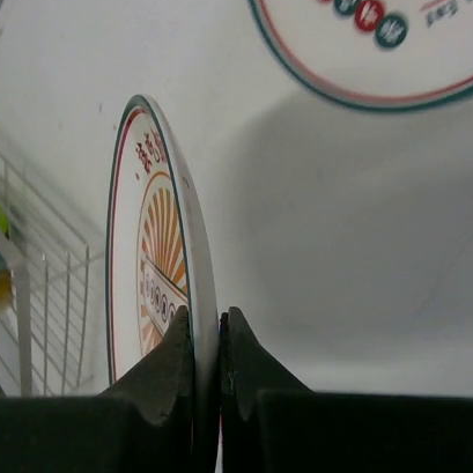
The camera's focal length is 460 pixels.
The along-axis distance from the fingertips to the plate at 392,38 works out to 13.3 centimeters.
The side-to-side move that centers the gripper on the plate at 392,38 is 8.9 centimeters to the right.
